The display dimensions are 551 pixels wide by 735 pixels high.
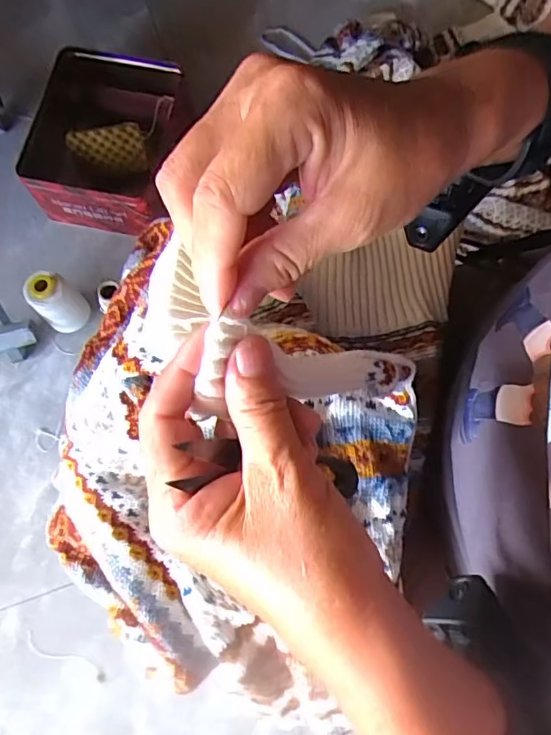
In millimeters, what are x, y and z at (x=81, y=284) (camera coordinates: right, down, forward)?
(-282, -120, 777)

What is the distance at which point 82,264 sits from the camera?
80.8 centimetres

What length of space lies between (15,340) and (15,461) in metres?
0.168

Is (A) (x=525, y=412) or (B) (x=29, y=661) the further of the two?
(B) (x=29, y=661)

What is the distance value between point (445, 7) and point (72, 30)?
607 mm

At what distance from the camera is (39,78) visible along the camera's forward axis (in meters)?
0.905

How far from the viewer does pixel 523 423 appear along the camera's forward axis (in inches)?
10.51

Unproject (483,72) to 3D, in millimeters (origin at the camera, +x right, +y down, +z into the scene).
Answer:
(89, -126, 227)

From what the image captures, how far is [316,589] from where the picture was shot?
174 millimetres

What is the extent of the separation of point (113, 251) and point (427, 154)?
26.73 inches

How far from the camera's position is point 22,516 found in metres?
0.709

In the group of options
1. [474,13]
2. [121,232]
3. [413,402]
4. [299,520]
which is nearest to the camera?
[299,520]

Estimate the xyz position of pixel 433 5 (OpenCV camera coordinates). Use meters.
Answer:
(0.262, -0.599, 0.882)

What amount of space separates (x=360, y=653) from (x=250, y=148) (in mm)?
167

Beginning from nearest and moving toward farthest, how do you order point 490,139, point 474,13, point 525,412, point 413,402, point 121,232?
point 490,139
point 525,412
point 413,402
point 121,232
point 474,13

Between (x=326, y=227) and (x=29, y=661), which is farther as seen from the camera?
(x=29, y=661)

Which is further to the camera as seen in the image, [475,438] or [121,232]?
[121,232]

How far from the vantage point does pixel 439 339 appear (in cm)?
35.3

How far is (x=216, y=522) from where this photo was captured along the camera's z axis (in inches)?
7.36

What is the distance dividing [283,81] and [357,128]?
2.9 centimetres

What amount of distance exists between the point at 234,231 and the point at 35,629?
0.689 m

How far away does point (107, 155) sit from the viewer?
0.772 m

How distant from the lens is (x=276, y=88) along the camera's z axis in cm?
16.8
